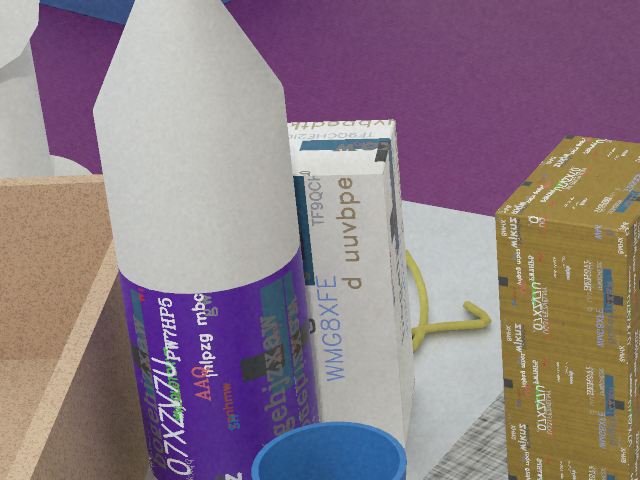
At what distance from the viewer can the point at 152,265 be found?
0.795 metres

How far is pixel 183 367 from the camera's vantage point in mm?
815

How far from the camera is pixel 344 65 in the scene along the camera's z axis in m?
3.417

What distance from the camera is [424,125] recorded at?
10.231ft

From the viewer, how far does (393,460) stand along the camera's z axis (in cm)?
77.9

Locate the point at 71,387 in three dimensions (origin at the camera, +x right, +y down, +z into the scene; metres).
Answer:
(-0.115, 0.068, 0.803)

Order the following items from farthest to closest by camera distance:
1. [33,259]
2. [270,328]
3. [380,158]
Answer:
[33,259] > [380,158] > [270,328]

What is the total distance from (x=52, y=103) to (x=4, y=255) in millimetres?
2388

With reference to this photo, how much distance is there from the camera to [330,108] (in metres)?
3.228

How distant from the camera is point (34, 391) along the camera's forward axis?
3.367ft

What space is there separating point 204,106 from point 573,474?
0.270 metres

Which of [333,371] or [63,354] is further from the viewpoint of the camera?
[333,371]

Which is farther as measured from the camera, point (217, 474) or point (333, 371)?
point (333, 371)

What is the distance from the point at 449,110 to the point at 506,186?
1.136 ft

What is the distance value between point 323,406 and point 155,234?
0.634 ft

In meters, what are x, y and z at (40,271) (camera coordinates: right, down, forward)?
(-0.166, 0.019, 1.031)

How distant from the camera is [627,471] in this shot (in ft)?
2.783

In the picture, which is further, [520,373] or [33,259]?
[33,259]

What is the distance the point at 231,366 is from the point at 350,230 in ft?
0.368

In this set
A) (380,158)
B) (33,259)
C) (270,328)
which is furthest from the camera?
(33,259)

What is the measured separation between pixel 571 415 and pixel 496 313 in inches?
8.65

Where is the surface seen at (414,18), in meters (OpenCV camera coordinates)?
(0.197, -0.461, 3.619)

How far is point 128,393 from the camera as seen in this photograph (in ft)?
2.987
